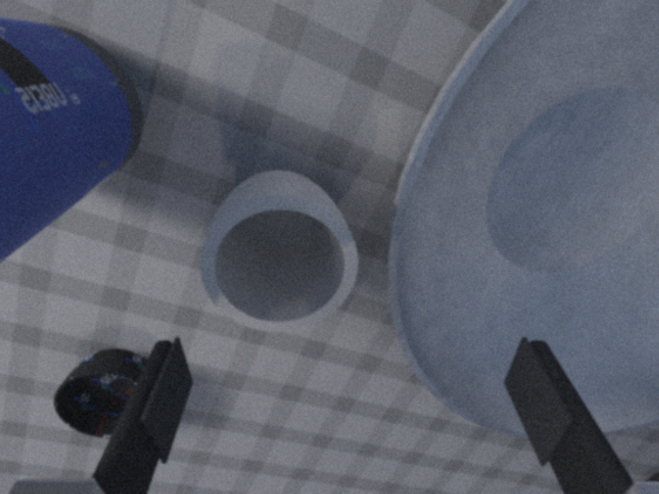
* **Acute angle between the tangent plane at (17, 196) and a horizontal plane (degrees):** 90 deg
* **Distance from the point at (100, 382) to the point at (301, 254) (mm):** 139 millimetres
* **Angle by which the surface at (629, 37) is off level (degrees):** 31 deg
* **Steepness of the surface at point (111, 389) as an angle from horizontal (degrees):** 0 deg
